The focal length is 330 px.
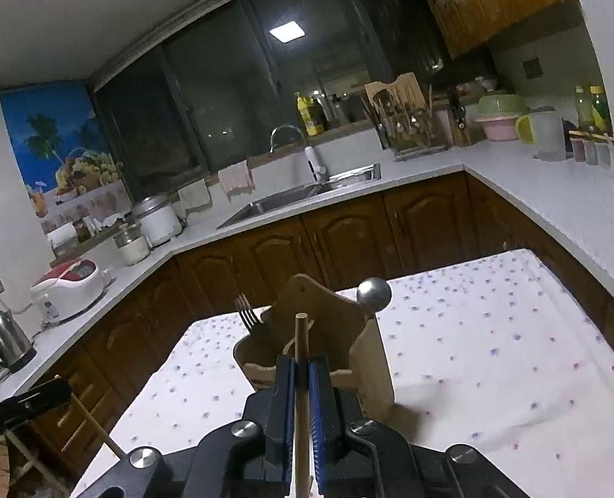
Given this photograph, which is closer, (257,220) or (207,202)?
(257,220)

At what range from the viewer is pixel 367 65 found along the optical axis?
170.2 centimetres

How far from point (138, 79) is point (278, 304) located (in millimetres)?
2418

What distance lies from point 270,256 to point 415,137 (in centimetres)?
90.2

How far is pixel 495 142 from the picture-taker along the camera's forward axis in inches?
53.20

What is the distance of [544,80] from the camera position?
3.397 feet

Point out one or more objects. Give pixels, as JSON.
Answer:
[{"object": "fork", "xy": [246, 311]}]

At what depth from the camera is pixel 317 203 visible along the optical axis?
1330mm

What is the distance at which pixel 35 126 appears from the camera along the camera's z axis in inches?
57.59

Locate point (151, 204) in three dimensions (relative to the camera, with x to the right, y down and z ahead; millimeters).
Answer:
(-916, -280, 1781)

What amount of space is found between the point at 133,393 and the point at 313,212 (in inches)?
41.89

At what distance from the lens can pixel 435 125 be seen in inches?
60.18

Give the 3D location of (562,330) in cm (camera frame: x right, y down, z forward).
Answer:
(34.0, 9.8, 32.6)

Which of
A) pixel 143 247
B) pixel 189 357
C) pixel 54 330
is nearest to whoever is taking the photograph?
pixel 189 357

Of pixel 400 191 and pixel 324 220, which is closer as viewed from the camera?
pixel 400 191

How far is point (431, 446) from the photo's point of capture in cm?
27.9

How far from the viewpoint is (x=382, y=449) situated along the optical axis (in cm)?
6.4

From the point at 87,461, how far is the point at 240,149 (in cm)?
192.0
